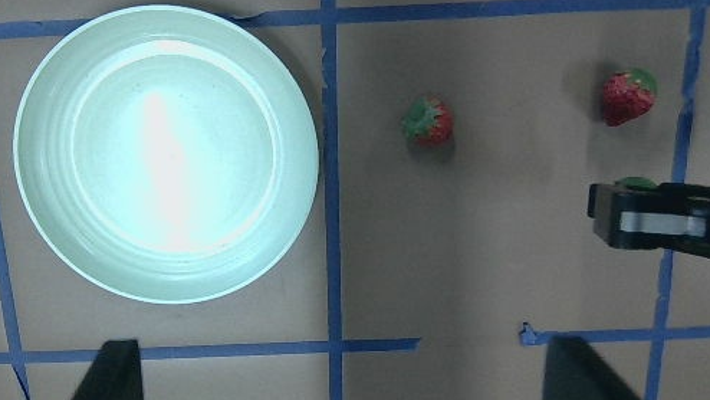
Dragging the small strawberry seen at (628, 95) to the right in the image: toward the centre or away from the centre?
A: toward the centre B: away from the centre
B

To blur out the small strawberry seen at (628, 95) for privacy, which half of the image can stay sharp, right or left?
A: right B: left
B

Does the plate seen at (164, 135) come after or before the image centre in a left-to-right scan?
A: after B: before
B

